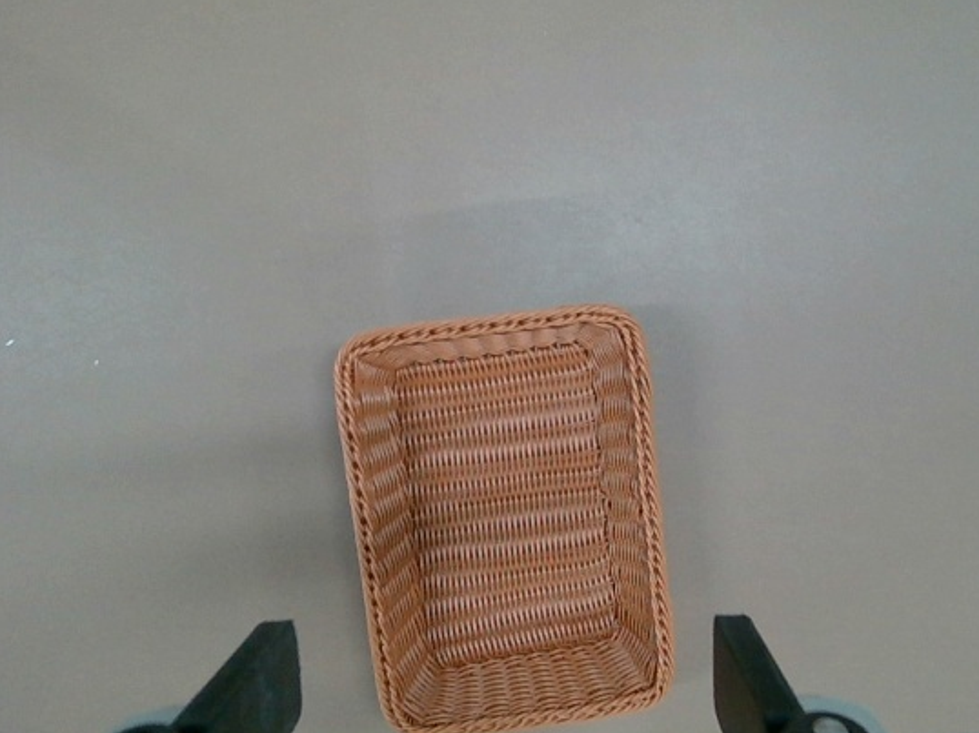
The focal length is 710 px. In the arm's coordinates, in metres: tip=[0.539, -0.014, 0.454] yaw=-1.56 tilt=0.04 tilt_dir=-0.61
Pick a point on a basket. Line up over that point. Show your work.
Basket: pixel (499, 448)
Spot straight below the gripper: (523, 401)
Offset right in the picture ≈ -0.021 m
Offset up in the picture ≈ -0.041 m
Picture right, in the arm's axes = (cos(yaw), sin(yaw)) = (cos(-1.56), sin(-1.56)) = (0.011, -1.000)
Picture up, in the arm's axes = (-sin(yaw), cos(yaw)) = (1.000, 0.011)
Move = offset right × picture right + offset up × picture up = -0.021 × (0.011, -1.000) + (-0.041) × (1.000, 0.011) = (-0.041, 0.021) m
New position = tip + move = (0.539, -0.014) + (-0.041, 0.021) = (0.498, 0.007) m
Length of the move = √((-0.041)² + 0.021²) = 0.046 m
Lined up before moving (within 0.02 m)? 0.046 ≥ 0.02, so no
